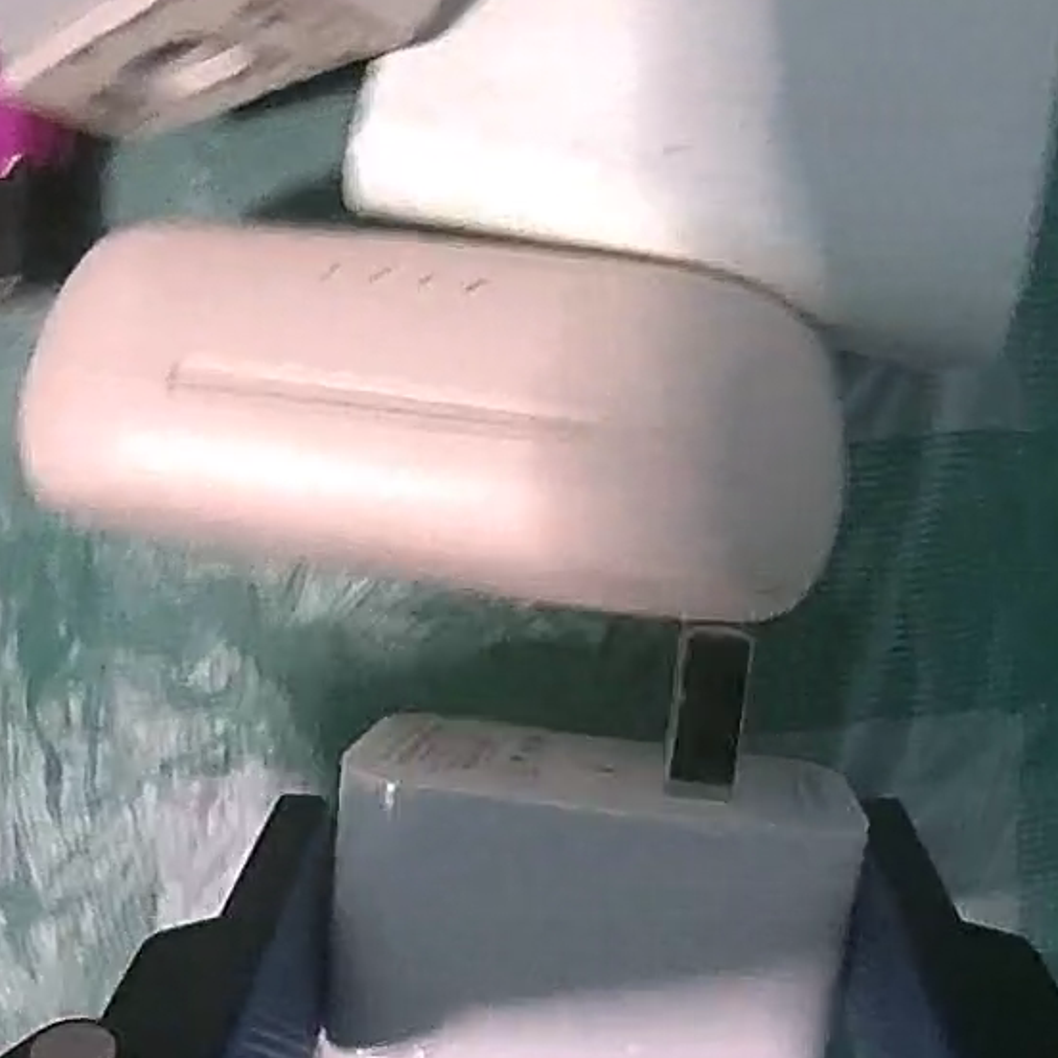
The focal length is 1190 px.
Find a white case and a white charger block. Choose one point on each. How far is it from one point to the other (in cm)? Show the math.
White case: at (422, 445), depth ~ 8.4 cm
White charger block: at (577, 999), depth ~ 9.9 cm
Difference across the image ~ 4.9 cm
Depth difference = 9.9 - 8.4 = 1.5 cm
Distance = sqrt(difference across the image**2 + depth difference**2) = sqrt(4.9**2 + 1.5**2) = 5.1 cm
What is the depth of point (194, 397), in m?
0.086
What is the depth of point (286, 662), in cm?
11.9
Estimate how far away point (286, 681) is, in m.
0.119
